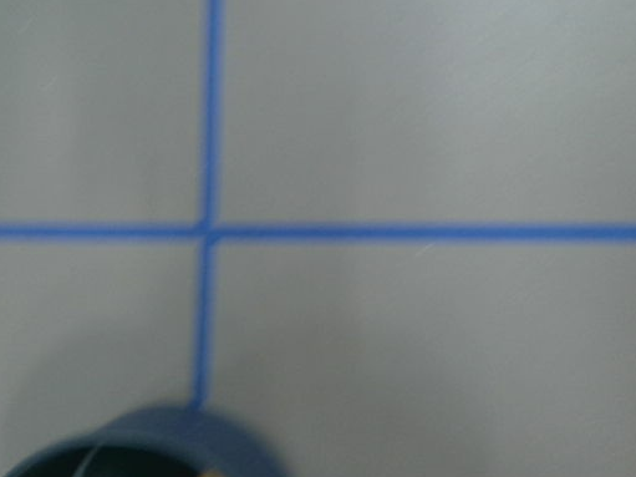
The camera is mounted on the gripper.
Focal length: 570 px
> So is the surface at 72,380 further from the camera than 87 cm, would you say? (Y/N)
N
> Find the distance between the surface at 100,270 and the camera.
That's 36.3 cm.
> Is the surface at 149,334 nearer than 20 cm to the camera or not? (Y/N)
N
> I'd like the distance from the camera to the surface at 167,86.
The camera is 36.1 cm from the surface at 167,86.
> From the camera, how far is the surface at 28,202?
About 37.0 cm from the camera.
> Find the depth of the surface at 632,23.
It's roughly 32.9 cm from the lens.
